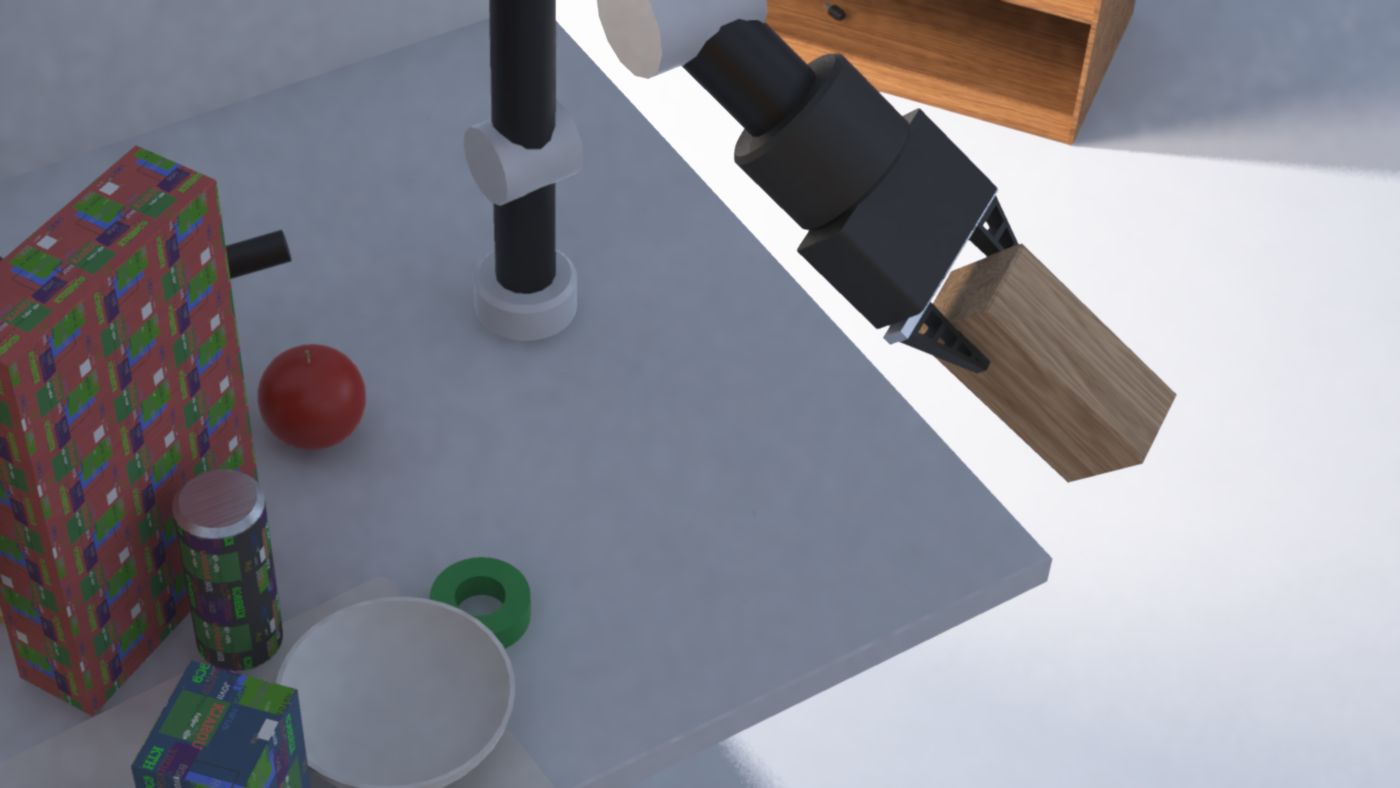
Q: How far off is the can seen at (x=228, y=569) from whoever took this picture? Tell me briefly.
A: Maybe 1.37 m.
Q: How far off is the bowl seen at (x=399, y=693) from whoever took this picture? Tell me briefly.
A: Maybe 1.43 m.
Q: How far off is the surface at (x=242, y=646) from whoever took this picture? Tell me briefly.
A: Maybe 1.42 m.
